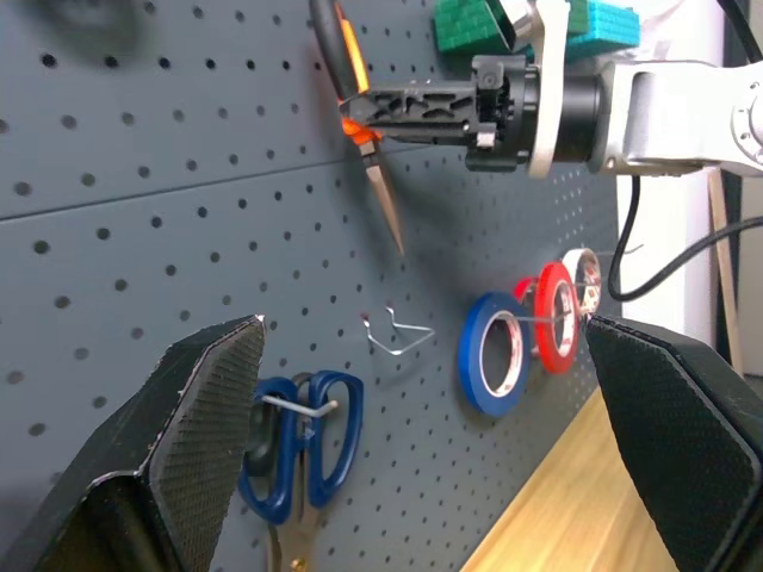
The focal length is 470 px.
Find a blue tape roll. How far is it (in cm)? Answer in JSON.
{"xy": [496, 306], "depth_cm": 42.2}
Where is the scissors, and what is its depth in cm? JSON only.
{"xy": [301, 491], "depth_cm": 27.2}
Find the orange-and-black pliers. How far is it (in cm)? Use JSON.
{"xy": [337, 41], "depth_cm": 26.6}
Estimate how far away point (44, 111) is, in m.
0.195
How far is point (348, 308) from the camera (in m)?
0.325
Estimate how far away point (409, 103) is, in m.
0.254
